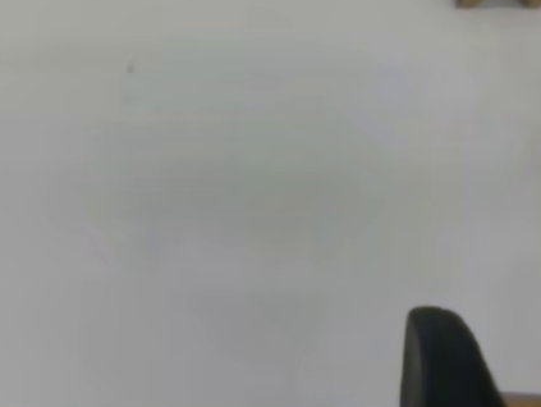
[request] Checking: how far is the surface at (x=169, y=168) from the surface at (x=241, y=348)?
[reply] About 0.126 m apart.
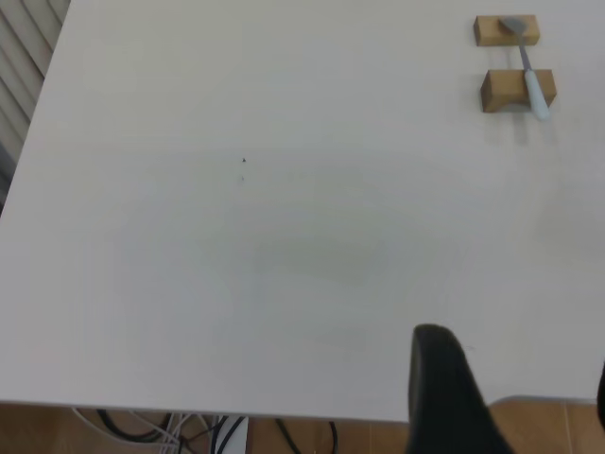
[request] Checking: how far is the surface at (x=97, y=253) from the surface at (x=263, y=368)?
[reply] About 0.179 m apart.
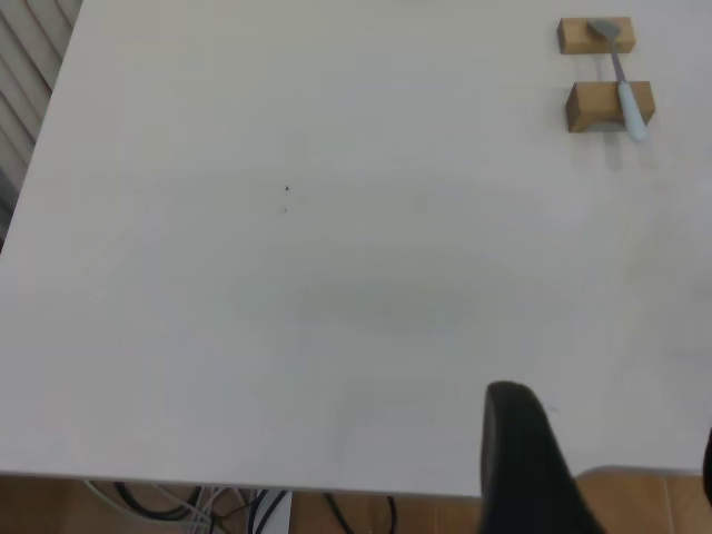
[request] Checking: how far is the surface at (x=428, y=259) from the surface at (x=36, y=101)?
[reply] About 0.523 m apart.
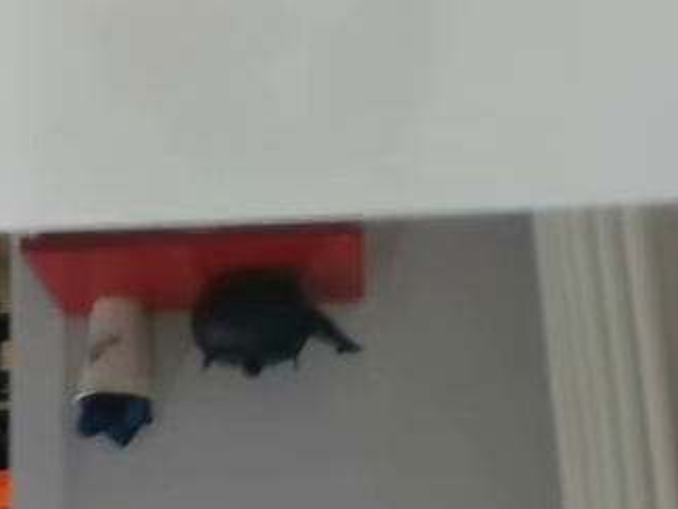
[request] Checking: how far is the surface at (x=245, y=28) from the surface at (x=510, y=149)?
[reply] About 0.165 m apart.
